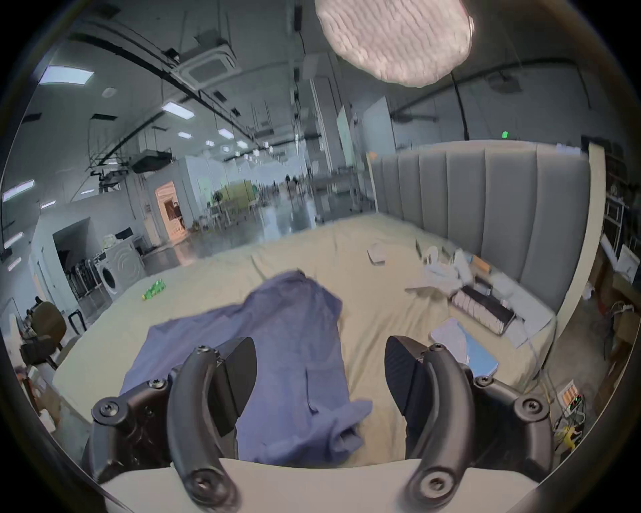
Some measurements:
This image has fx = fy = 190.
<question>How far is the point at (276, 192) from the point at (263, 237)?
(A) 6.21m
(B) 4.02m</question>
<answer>B</answer>
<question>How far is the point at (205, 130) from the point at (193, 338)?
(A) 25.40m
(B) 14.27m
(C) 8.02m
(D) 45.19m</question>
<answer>C</answer>
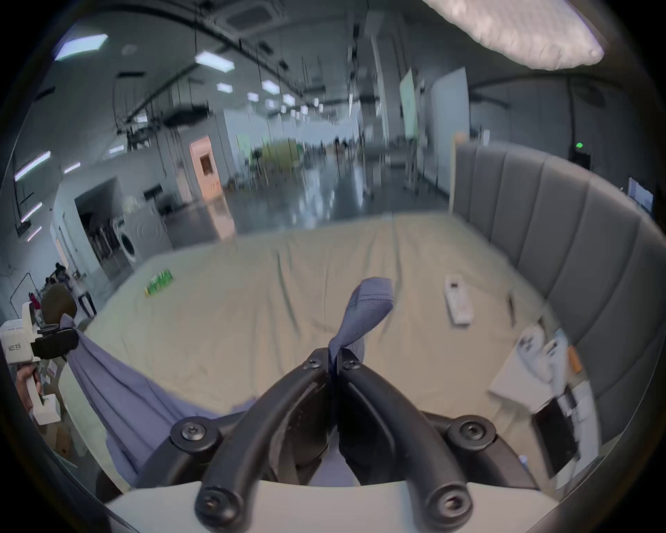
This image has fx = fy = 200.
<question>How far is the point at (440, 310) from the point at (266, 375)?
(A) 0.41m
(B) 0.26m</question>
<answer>A</answer>
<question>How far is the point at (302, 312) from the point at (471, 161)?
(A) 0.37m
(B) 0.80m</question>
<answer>B</answer>
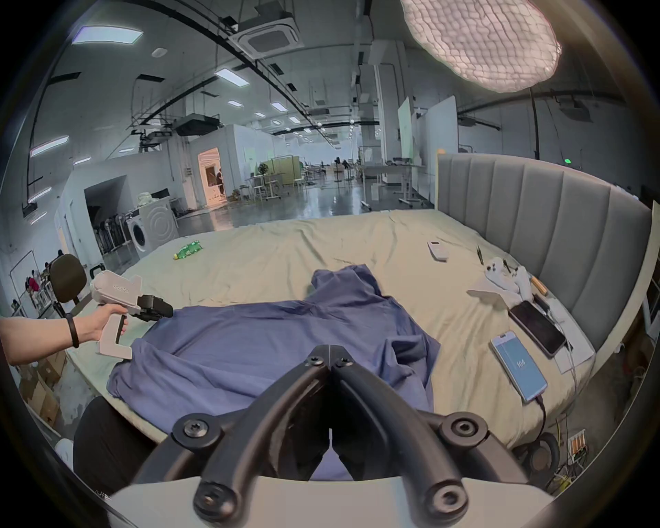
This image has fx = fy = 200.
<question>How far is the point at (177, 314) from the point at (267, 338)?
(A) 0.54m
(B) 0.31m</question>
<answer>B</answer>
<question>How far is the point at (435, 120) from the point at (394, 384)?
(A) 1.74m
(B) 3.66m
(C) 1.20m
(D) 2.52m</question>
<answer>B</answer>
